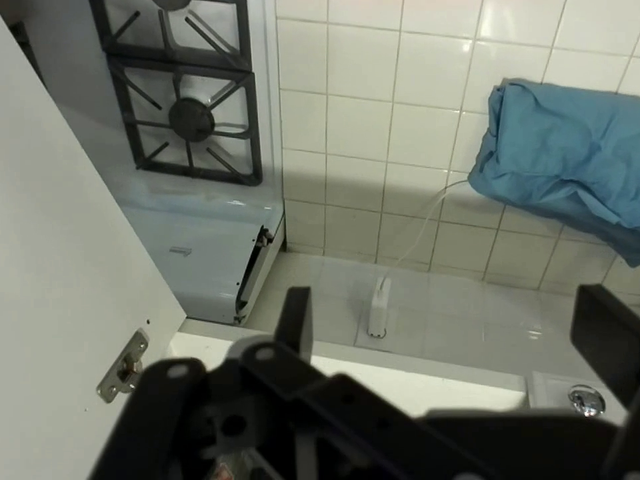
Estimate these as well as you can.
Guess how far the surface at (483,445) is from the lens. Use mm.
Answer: 85 mm.
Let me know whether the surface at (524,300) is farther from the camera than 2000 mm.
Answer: No.
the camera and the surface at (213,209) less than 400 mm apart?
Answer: No.
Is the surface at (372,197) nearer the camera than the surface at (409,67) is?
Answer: No.
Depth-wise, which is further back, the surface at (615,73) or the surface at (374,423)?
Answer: The surface at (615,73).
